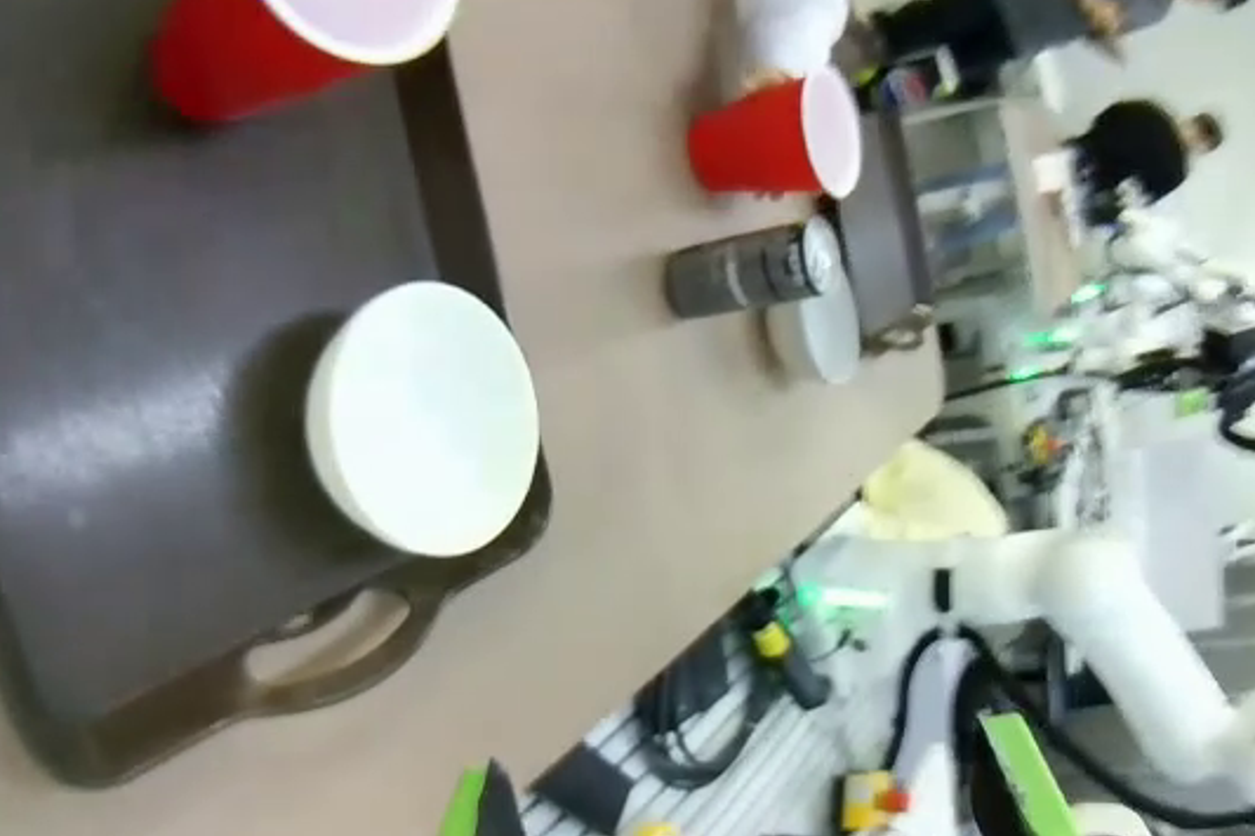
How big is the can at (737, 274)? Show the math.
Real span ≈ 12.1 cm
Opposite edges: (668, 292), (840, 250)
Span in the image = √((840 − 668)² + (292 − 250)²) = 177 px
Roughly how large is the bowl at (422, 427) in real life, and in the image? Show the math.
Real span ≈ 11.0 cm
Opposite edges: (422, 283), (422, 554)
Span in the image = 554 − 283 = 271 px
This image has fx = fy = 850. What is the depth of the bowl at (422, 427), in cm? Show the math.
Depth = focal length × real span ÷ span in the image = 850 × 11.0 ÷ 271 = 34.5 cm
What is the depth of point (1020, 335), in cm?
269.7
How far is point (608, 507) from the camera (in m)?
0.529
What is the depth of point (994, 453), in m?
2.813
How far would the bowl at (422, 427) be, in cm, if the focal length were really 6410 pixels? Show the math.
Depth = focal length × real span ÷ span in the image = 6410 × 11.0 ÷ 271 = 260.2 cm
